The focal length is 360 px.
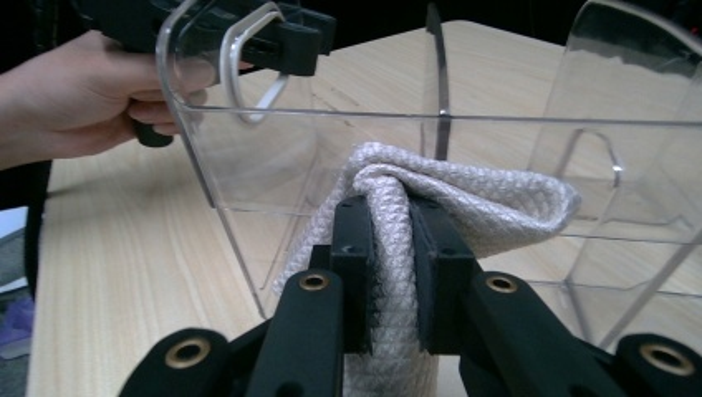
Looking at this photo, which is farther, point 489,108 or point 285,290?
point 489,108

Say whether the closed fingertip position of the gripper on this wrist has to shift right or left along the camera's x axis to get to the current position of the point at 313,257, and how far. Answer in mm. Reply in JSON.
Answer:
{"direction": "left", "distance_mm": 18}

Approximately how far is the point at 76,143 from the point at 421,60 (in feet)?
1.273

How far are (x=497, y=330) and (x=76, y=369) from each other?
209 mm

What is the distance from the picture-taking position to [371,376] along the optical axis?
7.8 cm

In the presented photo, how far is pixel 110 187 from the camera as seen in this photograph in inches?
11.56

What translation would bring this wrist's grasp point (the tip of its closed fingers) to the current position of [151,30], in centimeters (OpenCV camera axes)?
(-10.6, -9.1, 6.3)

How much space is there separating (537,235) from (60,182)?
0.363 metres

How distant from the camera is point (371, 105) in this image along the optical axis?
379mm

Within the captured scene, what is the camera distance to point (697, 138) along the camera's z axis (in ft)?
0.315

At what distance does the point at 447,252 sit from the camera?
7.4 centimetres

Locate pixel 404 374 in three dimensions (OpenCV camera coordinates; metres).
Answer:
(0.012, 0.038, 0.078)

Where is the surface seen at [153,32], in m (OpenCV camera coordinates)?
(-0.097, -0.083, 0.176)

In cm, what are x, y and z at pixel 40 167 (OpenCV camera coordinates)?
(-24.6, -2.5, 28.3)

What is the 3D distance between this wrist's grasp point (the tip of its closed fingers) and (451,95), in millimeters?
316

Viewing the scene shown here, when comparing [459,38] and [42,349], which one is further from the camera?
[459,38]

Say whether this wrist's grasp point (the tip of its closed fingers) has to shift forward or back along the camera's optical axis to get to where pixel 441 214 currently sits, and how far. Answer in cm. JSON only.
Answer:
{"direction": "back", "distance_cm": 2.2}

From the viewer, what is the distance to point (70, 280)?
0.725ft

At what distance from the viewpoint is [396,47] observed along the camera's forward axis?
1.685 feet

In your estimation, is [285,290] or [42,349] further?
[42,349]

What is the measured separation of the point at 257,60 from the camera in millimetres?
187

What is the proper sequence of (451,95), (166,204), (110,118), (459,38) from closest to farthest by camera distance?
1. (110,118)
2. (166,204)
3. (451,95)
4. (459,38)

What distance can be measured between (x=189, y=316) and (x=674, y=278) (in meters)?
0.267

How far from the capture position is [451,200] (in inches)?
3.85

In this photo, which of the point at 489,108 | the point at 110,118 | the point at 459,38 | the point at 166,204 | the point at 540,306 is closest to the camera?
the point at 540,306

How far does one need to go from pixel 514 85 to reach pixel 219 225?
1.122ft

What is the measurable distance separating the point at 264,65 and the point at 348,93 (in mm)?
225
